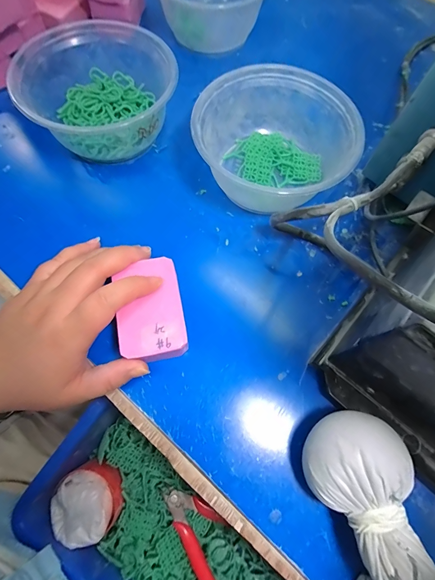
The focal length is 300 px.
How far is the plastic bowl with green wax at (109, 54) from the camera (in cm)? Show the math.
Endpoints: (6, 86), (176, 86)
True span ≈ 16.0 cm
Apparent span = 176 - 6 = 170 px
Distance from the camera = focal length * true span / apparent span = 300 * 16.0 / 170 = 28.2 cm
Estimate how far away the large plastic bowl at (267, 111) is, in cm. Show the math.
Endpoints: (192, 138), (364, 138)
True span ≈ 15.5 cm
Apparent span = 364 - 192 = 172 px
Distance from the camera = focal length * true span / apparent span = 300 * 15.5 / 172 = 27.0 cm
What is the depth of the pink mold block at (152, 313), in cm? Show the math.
Endpoints: (141, 260), (156, 361)
True span ≈ 7.6 cm
Apparent span = sqrt((156 - 141)^2 + (361 - 260)^2) = 102 px
Distance from the camera = focal length * true span / apparent span = 300 * 7.6 / 102 = 22.4 cm
